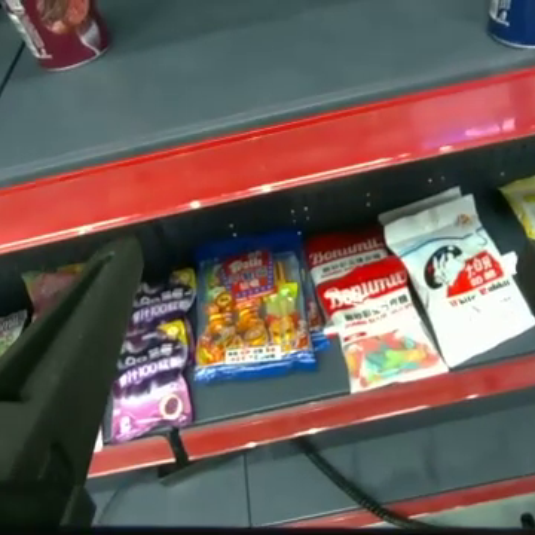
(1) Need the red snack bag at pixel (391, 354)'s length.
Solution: 16.4 cm.
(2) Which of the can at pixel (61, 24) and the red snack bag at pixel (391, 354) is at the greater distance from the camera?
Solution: The red snack bag.
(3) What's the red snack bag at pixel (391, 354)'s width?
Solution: 10.7 cm.
